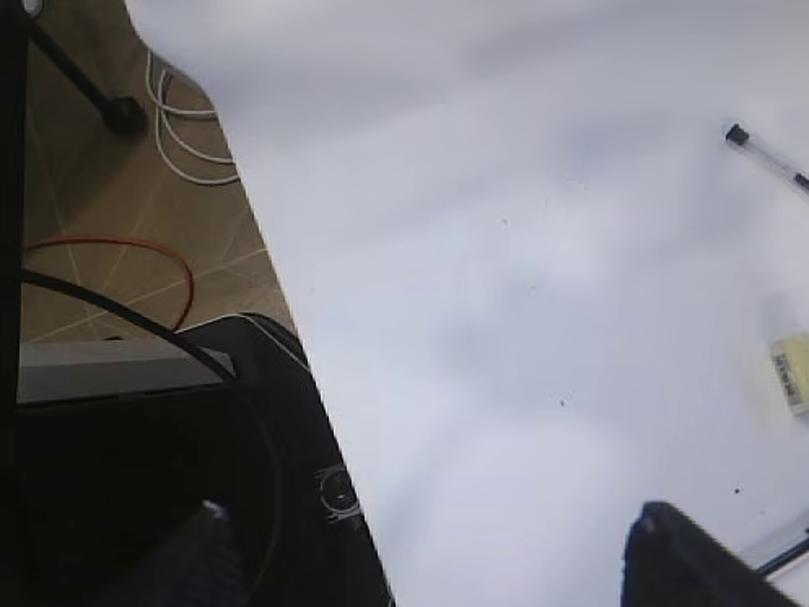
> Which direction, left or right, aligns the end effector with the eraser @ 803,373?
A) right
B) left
A) right
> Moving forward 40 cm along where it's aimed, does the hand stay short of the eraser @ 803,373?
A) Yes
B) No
B) No
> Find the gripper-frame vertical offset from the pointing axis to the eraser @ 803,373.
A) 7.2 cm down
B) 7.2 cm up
A) 7.2 cm down
